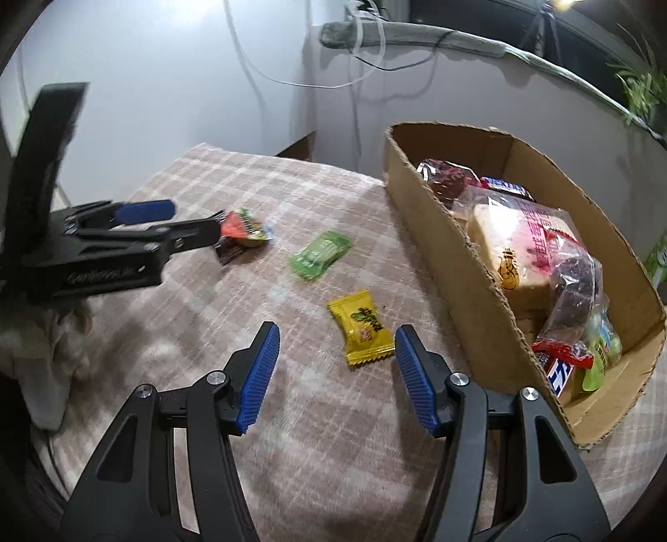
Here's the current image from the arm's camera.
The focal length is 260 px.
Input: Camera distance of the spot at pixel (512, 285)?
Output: Roughly 11.5 centimetres
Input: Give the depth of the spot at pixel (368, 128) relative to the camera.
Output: Roughly 59.2 centimetres
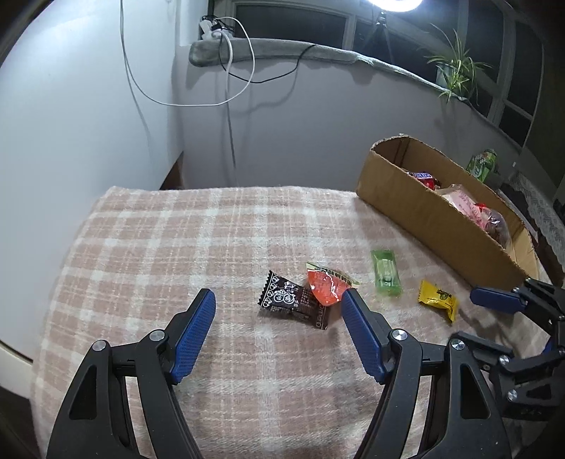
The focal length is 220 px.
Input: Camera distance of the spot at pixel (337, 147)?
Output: Roughly 59.9 centimetres
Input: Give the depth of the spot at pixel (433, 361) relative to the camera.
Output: Roughly 5.4 centimetres
